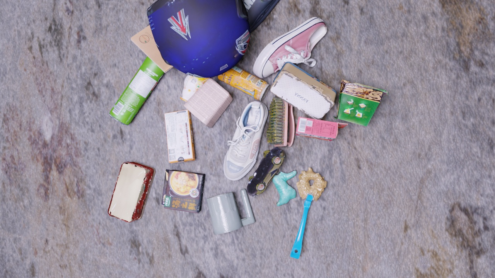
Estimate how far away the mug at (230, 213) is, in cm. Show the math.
Opposite edges: (210, 217), (251, 206)
Physical size across the line of sight ≈ 12.0 cm
Apparent size = √((251 - 210)² + (217 - 206)²) = 42 px
Focal length ≈ 350 px
Depth = focal length · physical size / apparent size = 350 · 12.0 / 42 = 100.0 cm
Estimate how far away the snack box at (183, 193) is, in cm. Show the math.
Opposite edges: (163, 188), (202, 193)
Physical size across the line of sight ≈ 11.7 cm
Apparent size = √((202 - 163)² + (193 - 188)²) = 39 px
Depth = focal length · physical size / apparent size = 350 · 11.7 / 39 = 105.0 cm
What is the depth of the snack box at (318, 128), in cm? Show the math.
Opposite edges: (298, 117), (347, 124)
Physical size across the line of sight ≈ 13.5 cm
Apparent size = √((347 - 298)² + (124 - 117)²) = 49 px
Depth = focal length · physical size / apparent size = 350 · 13.5 / 49 = 96.4 cm
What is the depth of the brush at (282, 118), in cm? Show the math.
Opposite edges: (280, 98), (275, 146)
Physical size across the line of sight ≈ 13.9 cm
Apparent size = √((280 - 275)² + (146 - 98)²) = 48 px
Depth = focal length · physical size / apparent size = 350 · 13.9 / 48 = 101.4 cm
